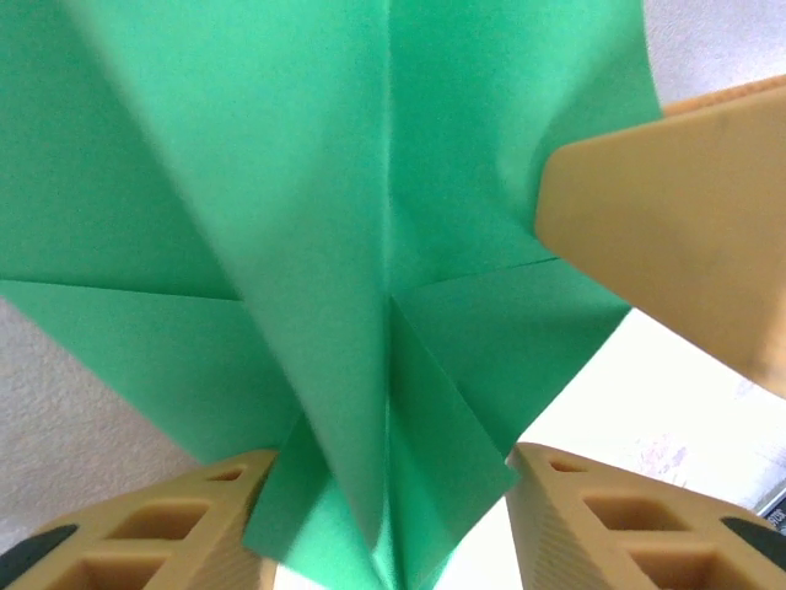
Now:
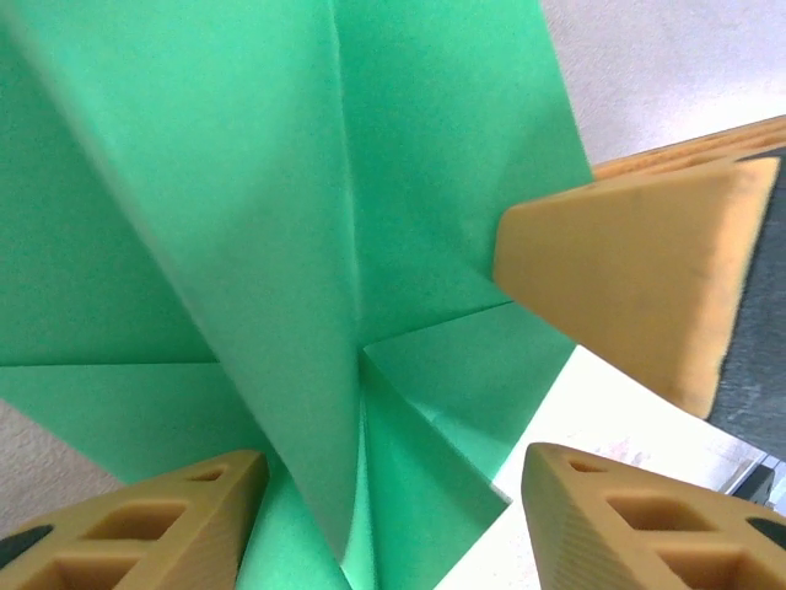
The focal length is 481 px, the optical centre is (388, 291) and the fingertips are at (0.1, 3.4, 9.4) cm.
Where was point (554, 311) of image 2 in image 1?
[606, 270]
